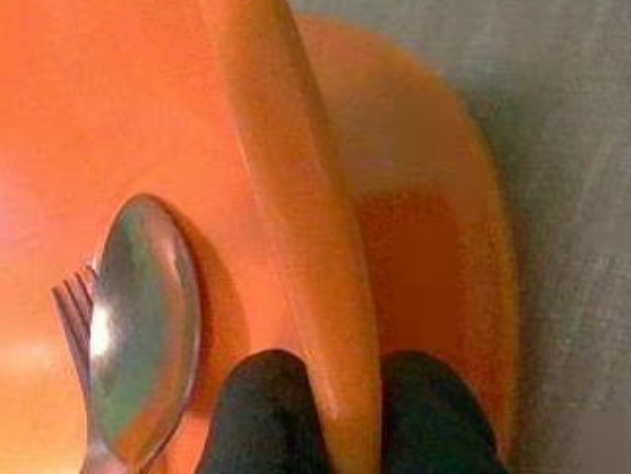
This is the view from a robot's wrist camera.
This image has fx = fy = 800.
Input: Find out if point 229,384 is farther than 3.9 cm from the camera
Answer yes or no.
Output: yes
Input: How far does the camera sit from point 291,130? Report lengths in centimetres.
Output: about 7.2 cm
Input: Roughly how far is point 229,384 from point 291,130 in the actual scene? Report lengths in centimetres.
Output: about 2.7 cm
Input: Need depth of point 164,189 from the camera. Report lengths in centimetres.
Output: about 17.7 cm
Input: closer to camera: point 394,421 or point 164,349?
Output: point 394,421
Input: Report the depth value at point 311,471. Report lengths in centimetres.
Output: about 6.7 cm
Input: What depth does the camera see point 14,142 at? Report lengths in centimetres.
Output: about 19.6 cm
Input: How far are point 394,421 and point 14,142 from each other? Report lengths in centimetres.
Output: about 15.2 cm
